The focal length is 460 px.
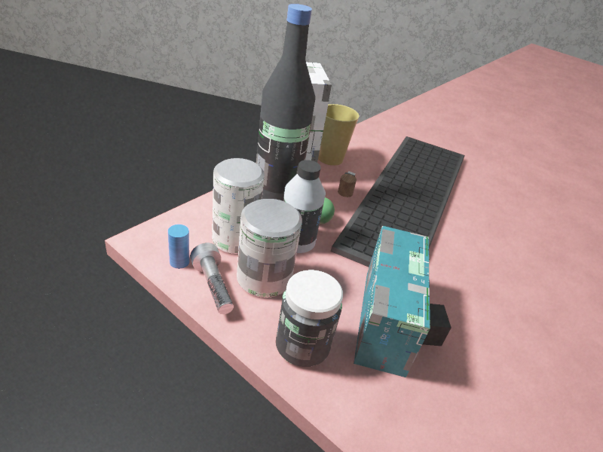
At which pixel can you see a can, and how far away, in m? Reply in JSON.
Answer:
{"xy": [267, 246], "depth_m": 0.532}

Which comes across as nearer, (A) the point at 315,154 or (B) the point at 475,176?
(A) the point at 315,154

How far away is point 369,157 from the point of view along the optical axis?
924mm

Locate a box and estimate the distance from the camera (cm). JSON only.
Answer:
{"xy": [395, 303], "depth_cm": 49.0}

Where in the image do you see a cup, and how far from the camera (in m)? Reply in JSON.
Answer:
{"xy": [337, 133], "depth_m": 0.827}

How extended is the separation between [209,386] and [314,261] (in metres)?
0.941

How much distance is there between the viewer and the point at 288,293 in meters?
0.472

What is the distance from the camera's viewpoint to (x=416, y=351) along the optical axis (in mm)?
495

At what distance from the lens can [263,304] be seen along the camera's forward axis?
58.2 cm

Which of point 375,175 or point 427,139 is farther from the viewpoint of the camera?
point 427,139

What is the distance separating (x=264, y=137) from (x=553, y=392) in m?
0.494

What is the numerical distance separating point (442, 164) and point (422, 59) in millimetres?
2033

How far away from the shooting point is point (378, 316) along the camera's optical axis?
0.475m

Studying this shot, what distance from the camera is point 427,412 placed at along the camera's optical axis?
496mm

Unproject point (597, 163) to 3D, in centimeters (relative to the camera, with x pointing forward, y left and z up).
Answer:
(104.9, -67.9, 14.3)

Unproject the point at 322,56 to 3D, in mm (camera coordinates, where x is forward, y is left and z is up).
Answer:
(2803, -132, 1038)

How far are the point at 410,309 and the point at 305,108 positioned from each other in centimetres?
31.1

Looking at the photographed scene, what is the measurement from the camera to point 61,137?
95.43 inches

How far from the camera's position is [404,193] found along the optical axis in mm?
802

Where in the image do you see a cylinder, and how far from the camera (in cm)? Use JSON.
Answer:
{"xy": [179, 245], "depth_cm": 58.6}

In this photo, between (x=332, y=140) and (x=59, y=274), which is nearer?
(x=332, y=140)
